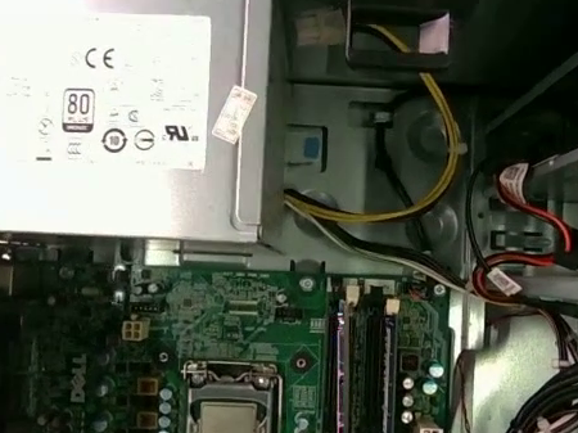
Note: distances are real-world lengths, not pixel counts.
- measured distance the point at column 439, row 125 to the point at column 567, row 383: 15.3 cm
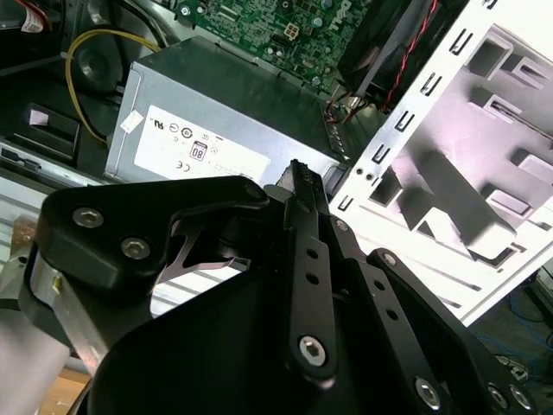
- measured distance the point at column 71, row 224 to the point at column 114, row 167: 16.1 cm
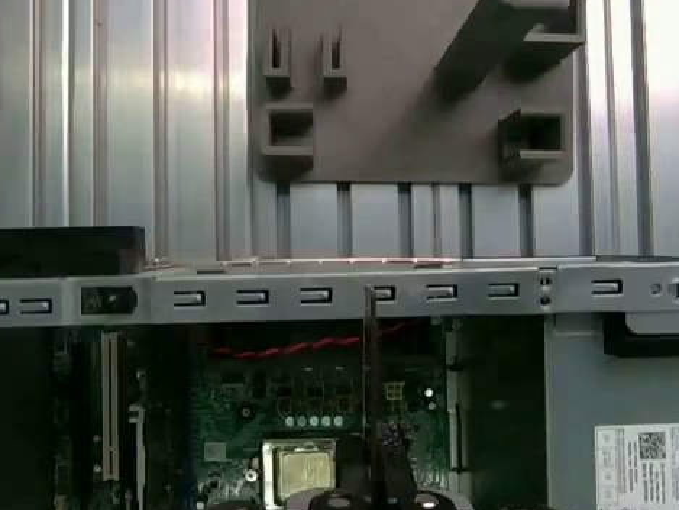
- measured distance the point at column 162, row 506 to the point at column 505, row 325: 20.0 cm
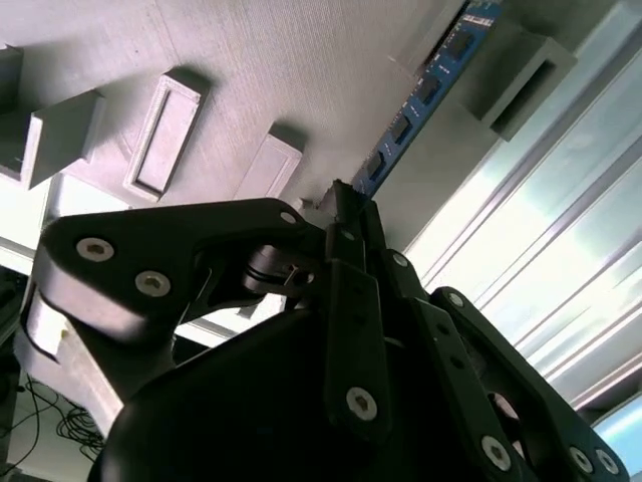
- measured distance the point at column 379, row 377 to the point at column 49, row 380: 6.4 cm
